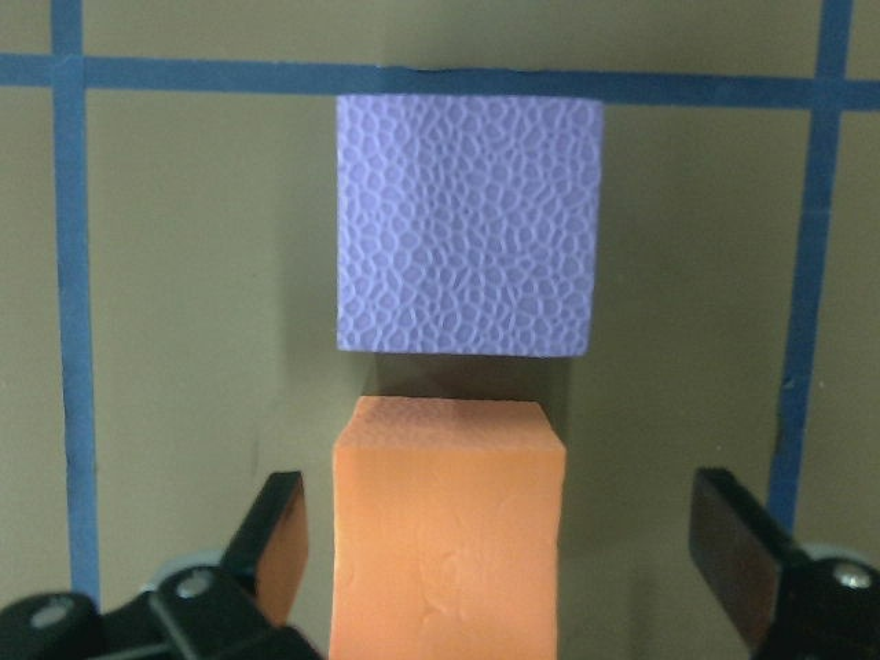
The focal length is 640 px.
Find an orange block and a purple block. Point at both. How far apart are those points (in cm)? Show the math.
Orange block: pixel (447, 487), depth ≈ 16.1 cm
Purple block: pixel (469, 193), depth ≈ 14.6 cm
Gap across the image ≈ 7.1 cm
Depth gap = 16.1 - 14.6 = 1.5 cm
Total distance = √(gap across the image² + depth gap²) = √(7.1² + 1.5²) = 7.3 cm
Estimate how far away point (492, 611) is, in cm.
16.5
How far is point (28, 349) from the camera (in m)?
0.21
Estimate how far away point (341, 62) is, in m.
0.20
